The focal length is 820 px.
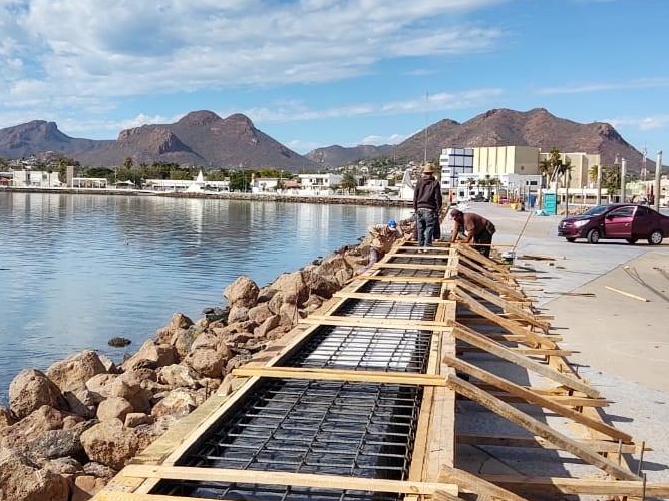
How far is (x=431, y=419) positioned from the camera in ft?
20.3

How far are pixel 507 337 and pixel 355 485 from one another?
8.10 m

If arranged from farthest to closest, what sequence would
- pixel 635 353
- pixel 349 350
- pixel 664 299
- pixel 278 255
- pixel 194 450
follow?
pixel 278 255, pixel 664 299, pixel 635 353, pixel 349 350, pixel 194 450

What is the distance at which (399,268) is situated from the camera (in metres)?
17.2

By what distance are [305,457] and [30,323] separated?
1813 cm

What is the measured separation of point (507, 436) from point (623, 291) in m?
11.9

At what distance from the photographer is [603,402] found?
856 centimetres

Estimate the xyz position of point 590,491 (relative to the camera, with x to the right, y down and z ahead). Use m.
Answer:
(1.78, 1.69, 5.92)

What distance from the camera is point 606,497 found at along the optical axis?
6368 mm

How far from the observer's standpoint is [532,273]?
21.8 m

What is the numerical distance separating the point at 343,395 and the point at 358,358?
4.14 feet

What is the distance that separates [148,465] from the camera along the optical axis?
5.05 meters

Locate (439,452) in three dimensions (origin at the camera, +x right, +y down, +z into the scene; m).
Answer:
(0.67, 1.29, 5.35)

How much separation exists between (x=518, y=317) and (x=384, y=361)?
535 cm

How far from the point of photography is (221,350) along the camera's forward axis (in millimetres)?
13174

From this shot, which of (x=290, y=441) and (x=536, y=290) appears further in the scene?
(x=536, y=290)

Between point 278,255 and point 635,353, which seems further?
point 278,255

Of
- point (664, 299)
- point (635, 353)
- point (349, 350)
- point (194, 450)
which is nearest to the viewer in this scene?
point (194, 450)

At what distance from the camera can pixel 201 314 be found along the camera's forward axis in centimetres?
2468

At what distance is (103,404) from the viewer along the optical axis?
33.8 feet

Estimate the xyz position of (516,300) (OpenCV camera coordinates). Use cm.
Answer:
(325, 90, 1510)

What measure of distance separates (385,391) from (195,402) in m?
3.42

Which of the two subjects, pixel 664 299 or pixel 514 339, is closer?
pixel 514 339
